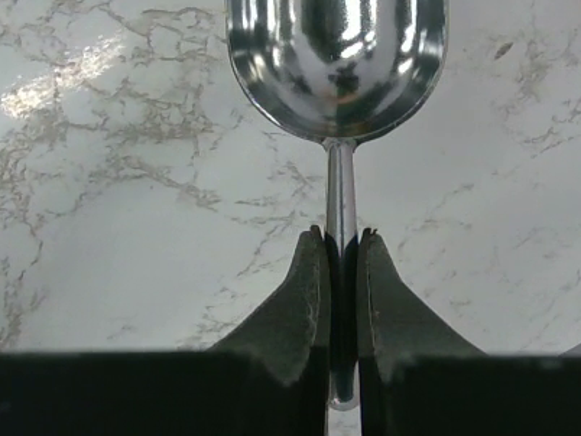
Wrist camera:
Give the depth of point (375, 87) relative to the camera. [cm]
12 cm.
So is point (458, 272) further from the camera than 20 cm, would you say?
Yes.
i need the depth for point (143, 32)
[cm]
29 cm.
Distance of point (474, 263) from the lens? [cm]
40 cm.
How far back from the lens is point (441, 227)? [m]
0.38 m.
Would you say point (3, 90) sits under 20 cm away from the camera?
No.
